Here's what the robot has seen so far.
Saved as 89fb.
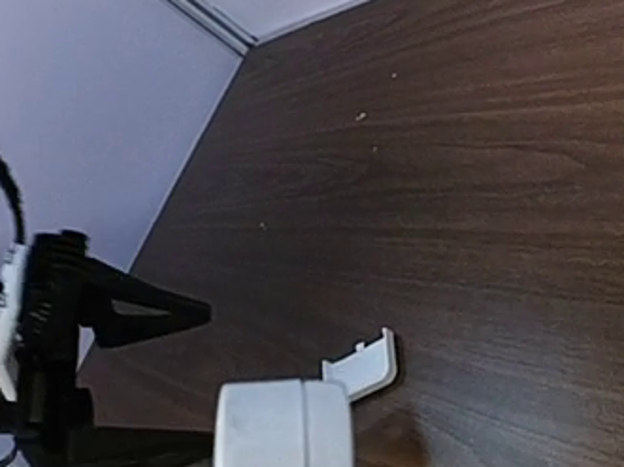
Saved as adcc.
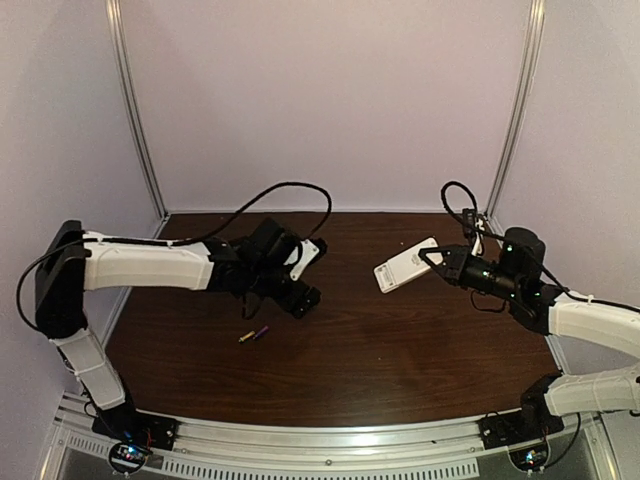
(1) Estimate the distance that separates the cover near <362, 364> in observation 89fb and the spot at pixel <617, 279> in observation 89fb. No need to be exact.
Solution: 0.17 metres
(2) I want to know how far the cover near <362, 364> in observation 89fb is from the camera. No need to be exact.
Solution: 0.41 metres
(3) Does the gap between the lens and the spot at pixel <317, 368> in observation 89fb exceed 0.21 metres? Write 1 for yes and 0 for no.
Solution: 1
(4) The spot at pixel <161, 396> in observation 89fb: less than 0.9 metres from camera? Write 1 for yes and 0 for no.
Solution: 1
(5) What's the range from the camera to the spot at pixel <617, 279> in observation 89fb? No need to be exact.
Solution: 0.31 metres
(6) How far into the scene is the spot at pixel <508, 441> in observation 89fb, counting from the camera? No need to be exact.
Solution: 0.31 metres
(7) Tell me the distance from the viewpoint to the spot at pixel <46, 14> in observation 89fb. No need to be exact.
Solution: 0.80 metres
